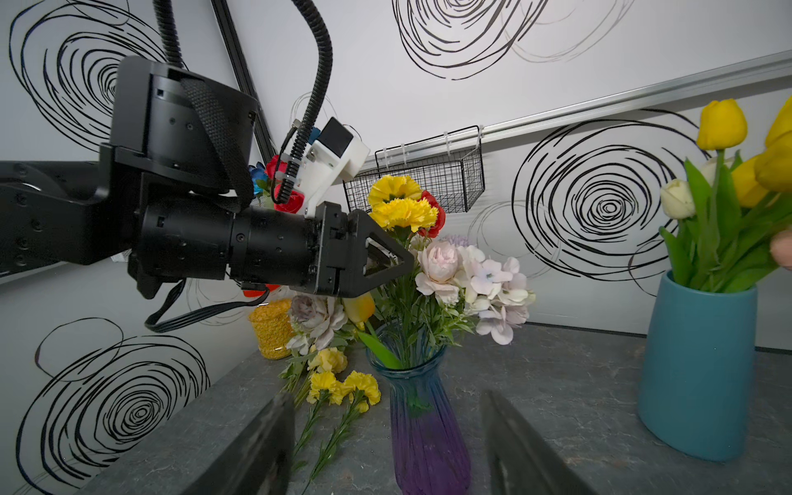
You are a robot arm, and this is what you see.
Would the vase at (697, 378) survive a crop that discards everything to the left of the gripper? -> yes
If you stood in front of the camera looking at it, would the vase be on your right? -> no
